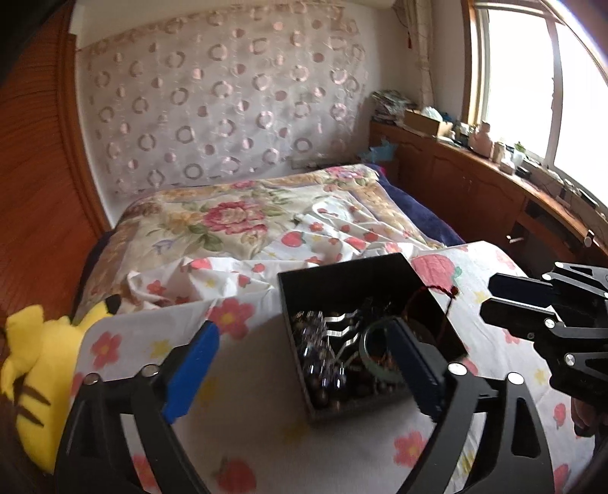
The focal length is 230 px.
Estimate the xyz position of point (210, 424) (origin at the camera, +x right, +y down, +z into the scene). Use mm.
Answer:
(-77, 138, 147)

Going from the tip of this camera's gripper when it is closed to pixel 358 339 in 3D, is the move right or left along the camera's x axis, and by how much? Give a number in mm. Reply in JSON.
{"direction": "right", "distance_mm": 47}

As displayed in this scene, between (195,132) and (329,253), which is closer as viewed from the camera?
(329,253)

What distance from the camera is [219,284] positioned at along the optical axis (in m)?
0.523

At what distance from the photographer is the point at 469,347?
0.625ft

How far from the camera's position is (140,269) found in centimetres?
61.5

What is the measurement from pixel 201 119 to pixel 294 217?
1.244 metres

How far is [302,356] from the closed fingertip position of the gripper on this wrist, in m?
0.044

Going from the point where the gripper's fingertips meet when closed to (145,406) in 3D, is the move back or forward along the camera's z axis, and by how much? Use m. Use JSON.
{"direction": "back", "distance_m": 0.085}

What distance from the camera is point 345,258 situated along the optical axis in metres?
0.630

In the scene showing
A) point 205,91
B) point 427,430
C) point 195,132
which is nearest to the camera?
point 427,430

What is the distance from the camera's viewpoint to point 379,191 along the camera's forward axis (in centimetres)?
104.3

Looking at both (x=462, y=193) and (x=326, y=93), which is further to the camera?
(x=326, y=93)

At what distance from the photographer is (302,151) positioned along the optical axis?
182.4 cm

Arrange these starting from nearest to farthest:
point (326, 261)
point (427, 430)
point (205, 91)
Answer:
point (427, 430) → point (326, 261) → point (205, 91)

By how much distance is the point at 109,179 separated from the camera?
1.351m

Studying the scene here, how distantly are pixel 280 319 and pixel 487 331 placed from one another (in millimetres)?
243

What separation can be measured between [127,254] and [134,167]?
4.126 feet

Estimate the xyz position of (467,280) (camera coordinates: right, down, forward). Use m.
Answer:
(0.228, 0.030, 0.266)

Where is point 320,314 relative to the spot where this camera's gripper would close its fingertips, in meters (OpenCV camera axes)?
(0.013, 0.007, 0.040)

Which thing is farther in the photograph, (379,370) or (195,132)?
(195,132)

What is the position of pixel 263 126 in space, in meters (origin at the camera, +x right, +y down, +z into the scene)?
(-0.308, -1.031, 1.599)

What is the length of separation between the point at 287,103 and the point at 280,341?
1841mm

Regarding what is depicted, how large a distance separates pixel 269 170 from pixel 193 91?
3.066 ft

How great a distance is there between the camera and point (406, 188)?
1.644 metres

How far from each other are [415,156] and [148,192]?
2.116 meters

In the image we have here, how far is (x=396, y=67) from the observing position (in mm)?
1474
